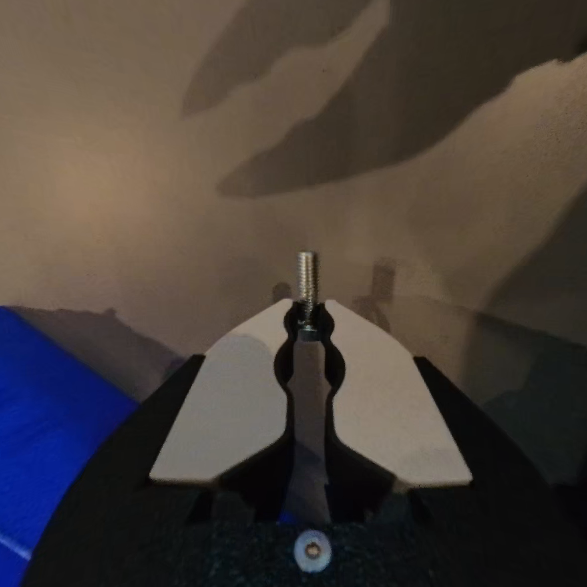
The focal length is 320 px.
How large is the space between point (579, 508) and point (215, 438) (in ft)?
0.730

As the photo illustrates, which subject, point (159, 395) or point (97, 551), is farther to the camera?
point (159, 395)

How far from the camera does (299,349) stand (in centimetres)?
19.1

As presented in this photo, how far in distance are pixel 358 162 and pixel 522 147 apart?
0.075 meters

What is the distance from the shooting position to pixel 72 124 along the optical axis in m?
0.188

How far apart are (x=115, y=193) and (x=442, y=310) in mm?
192

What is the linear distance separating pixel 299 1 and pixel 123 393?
237 mm

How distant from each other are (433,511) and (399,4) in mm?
190

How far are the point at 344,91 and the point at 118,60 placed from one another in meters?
0.113

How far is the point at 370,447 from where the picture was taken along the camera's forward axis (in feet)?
0.215

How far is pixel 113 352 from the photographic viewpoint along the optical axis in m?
0.216

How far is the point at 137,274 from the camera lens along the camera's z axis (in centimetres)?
20.0

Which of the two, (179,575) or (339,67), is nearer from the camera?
(179,575)

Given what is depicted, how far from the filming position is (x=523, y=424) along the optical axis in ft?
0.571

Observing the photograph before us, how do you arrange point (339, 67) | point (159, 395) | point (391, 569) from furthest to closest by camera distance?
point (339, 67)
point (159, 395)
point (391, 569)

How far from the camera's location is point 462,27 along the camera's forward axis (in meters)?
0.147

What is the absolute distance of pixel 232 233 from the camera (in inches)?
7.27

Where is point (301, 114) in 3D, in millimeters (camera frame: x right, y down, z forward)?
(5, -85, 166)

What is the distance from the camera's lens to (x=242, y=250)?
0.185m

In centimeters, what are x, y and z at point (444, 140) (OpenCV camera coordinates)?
(7.1, -7.0, 15.6)

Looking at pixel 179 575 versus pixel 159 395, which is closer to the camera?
pixel 179 575

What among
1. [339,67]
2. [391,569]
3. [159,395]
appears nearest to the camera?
[391,569]

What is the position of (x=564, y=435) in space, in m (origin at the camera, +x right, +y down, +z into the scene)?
(0.157, 0.083, 0.170)
